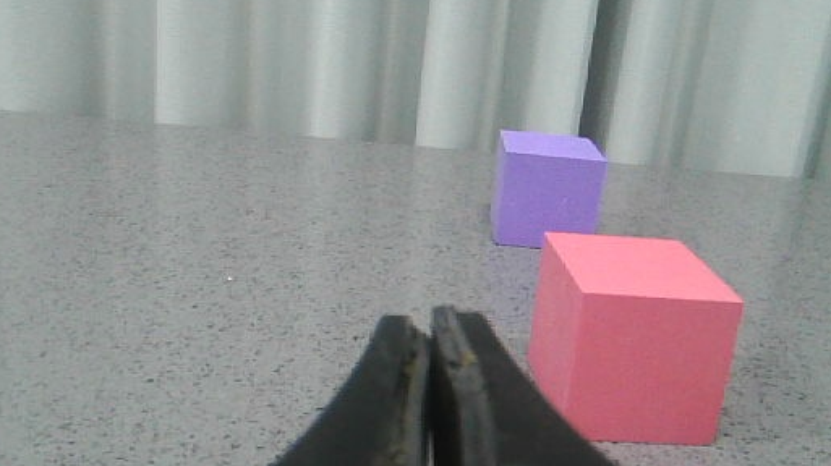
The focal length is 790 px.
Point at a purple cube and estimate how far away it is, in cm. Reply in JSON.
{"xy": [549, 177], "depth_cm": 47.7}
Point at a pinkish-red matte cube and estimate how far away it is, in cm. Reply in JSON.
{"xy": [637, 322], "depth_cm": 28.5}
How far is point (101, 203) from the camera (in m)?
0.494
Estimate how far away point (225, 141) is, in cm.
66.5
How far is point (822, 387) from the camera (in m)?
0.356
